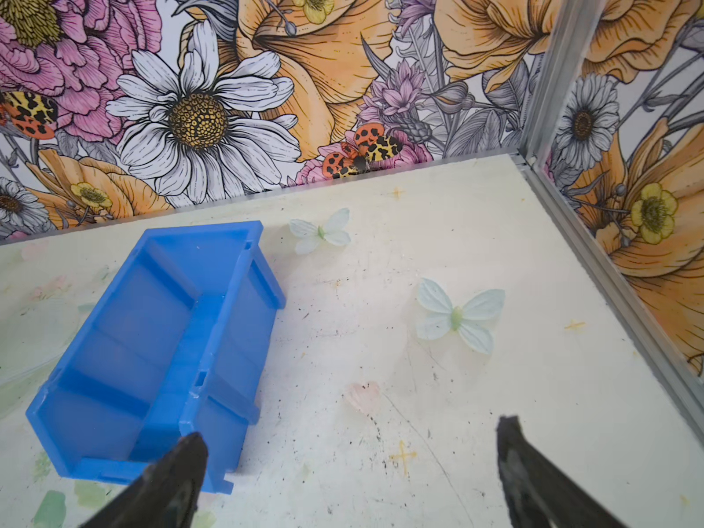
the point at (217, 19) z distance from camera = 41.2 centimeters
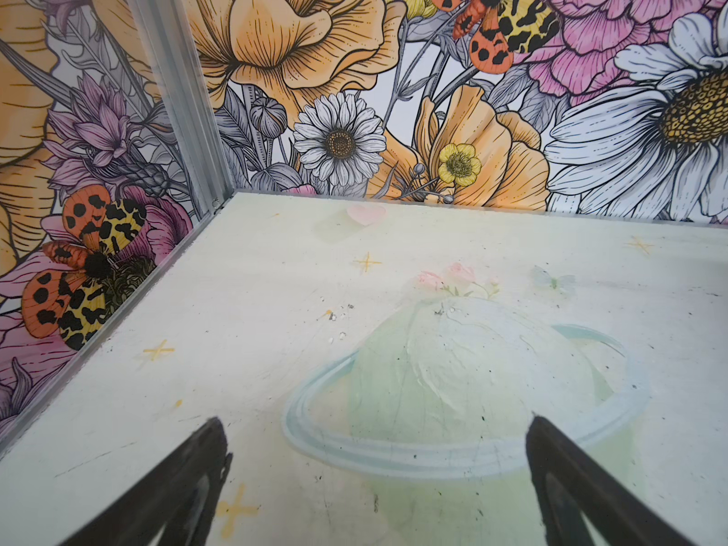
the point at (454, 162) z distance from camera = 41.8 centimeters
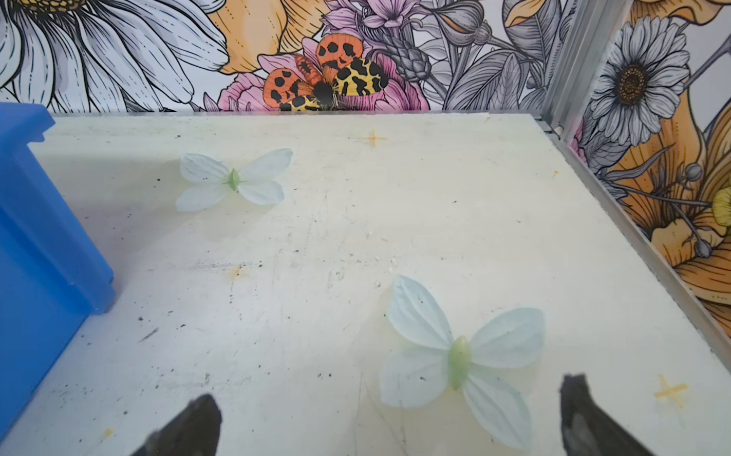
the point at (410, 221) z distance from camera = 29.0 centimeters
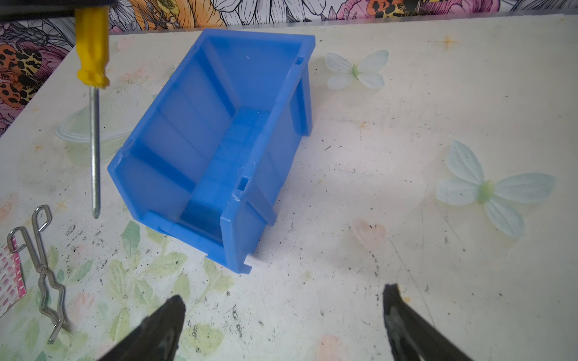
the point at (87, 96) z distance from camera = 46.6 centimeters
